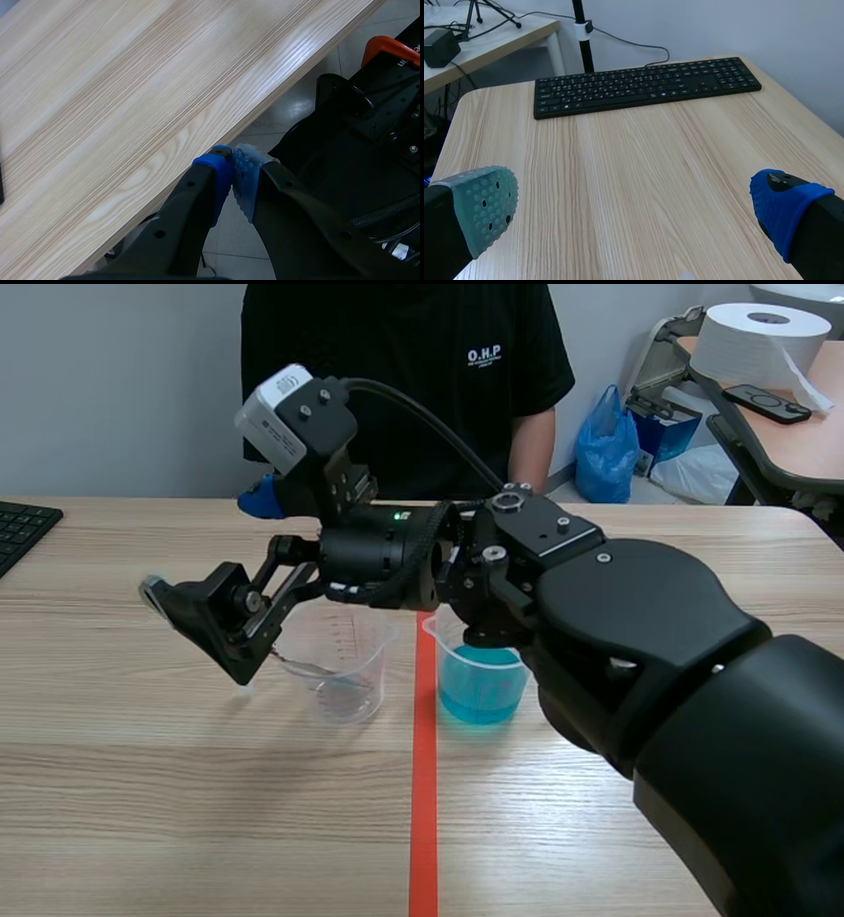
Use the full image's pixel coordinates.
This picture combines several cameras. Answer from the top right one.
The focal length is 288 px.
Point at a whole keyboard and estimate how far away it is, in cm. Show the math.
Pixel: (642, 86)
Edge pixels: (534, 100), (750, 71)
Apparent size = √((750 − 534)² + (100 − 71)²) = 218 px
Real size ≈ 41.3 cm
Distance from the camera = focal length × real size / apparent size = 288 × 41.3 / 218 = 54.6 cm
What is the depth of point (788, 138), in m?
0.448
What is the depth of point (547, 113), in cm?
47.8
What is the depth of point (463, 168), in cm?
40.0
